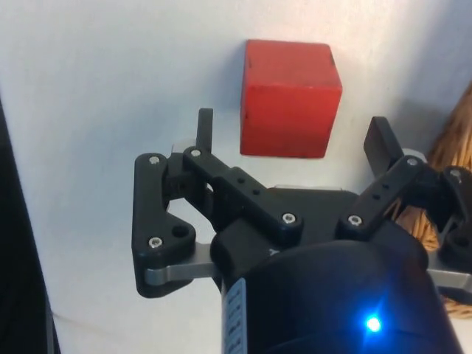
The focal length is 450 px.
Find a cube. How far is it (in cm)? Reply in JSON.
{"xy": [289, 97], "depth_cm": 23.2}
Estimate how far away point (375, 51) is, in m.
0.268
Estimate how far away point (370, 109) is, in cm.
29.5
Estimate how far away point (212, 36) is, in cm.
26.3
